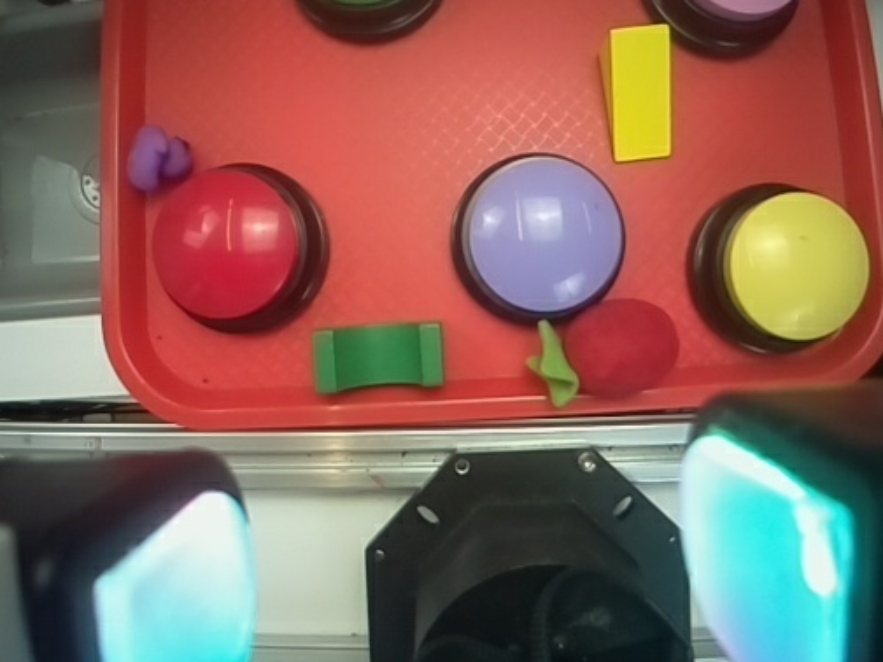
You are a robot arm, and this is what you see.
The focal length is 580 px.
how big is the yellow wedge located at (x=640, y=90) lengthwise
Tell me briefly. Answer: 6.6 cm or so.
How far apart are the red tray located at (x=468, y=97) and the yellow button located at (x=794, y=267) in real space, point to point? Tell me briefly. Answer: Straight line: 18.4 cm.
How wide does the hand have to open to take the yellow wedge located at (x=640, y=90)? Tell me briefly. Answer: 3.3 cm wide.
